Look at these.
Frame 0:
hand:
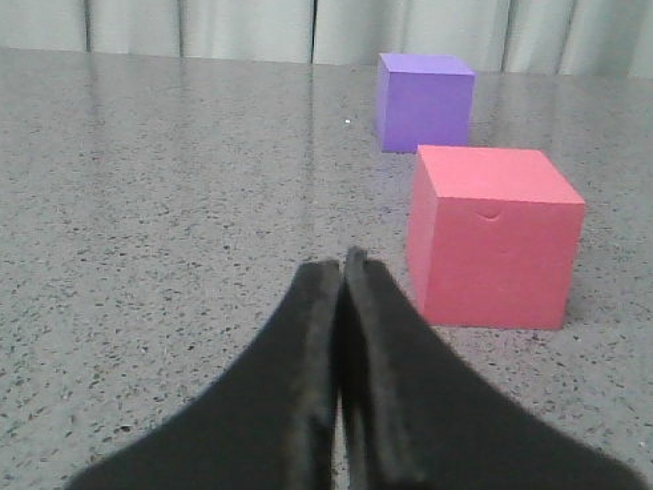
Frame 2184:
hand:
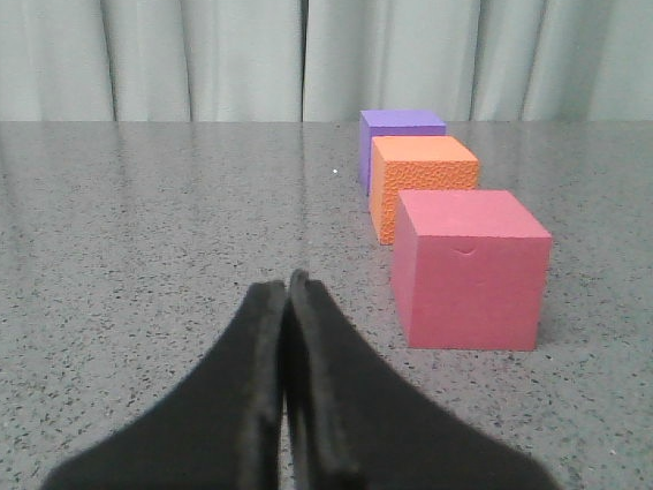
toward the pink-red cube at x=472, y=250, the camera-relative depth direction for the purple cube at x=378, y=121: closer
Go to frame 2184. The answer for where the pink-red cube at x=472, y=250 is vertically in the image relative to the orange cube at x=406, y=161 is down.
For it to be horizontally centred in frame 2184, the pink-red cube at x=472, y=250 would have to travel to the left.
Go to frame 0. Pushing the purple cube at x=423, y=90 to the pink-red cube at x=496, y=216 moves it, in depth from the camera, closer
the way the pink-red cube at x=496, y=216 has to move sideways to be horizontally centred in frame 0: left.
